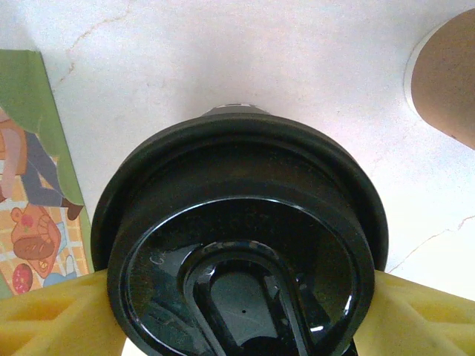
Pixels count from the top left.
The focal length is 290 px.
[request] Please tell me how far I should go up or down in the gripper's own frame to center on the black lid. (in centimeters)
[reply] 2.7 up
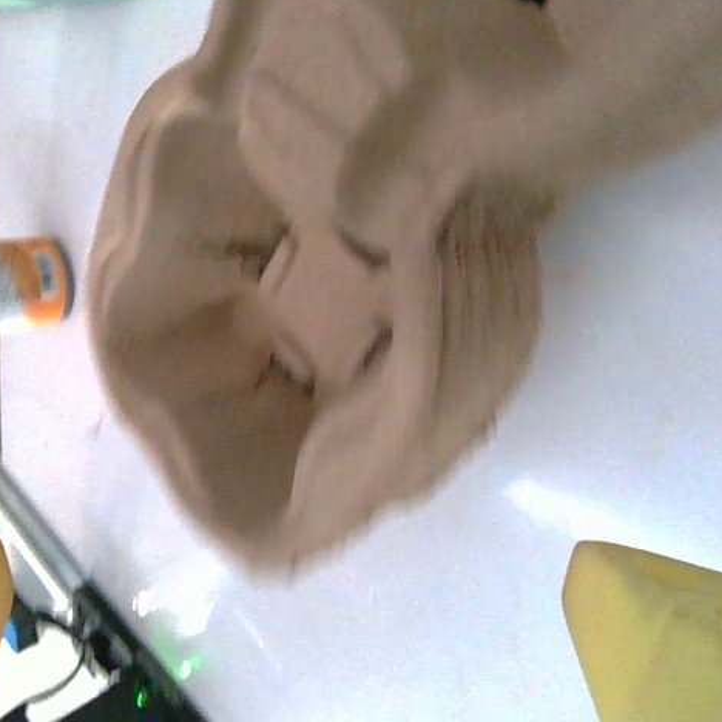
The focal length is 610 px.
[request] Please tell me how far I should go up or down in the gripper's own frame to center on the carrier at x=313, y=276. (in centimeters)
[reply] 1.4 up
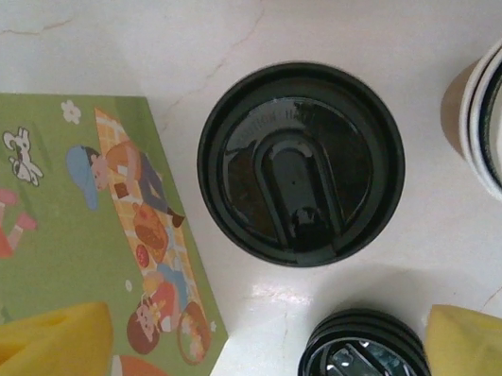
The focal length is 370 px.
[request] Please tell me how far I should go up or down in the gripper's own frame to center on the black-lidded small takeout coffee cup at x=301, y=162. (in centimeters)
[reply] 1.7 up
